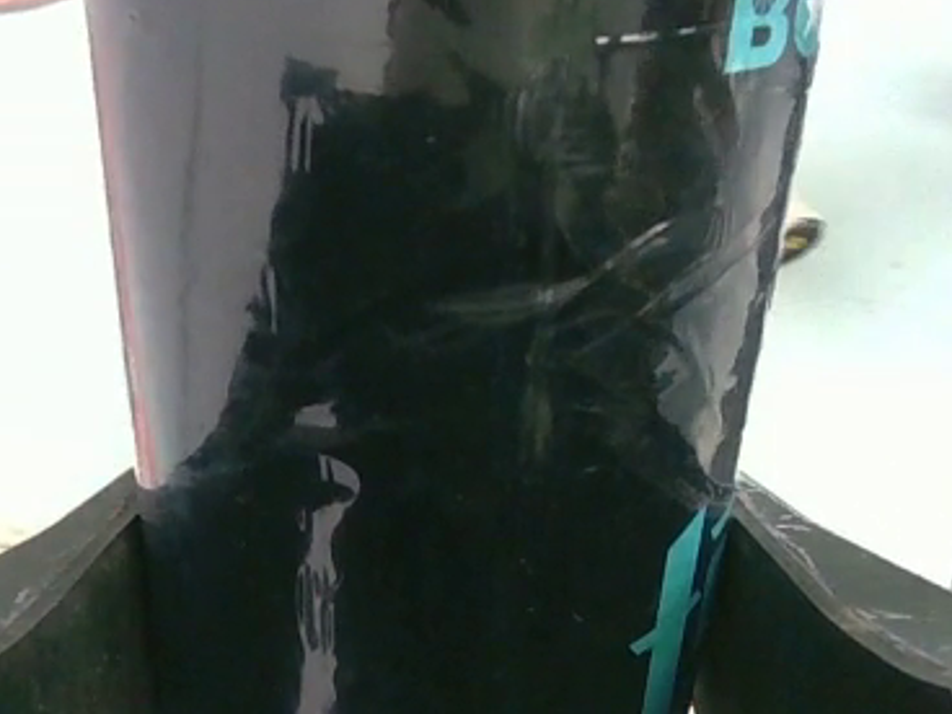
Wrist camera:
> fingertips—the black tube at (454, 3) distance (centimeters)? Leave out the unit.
8.5
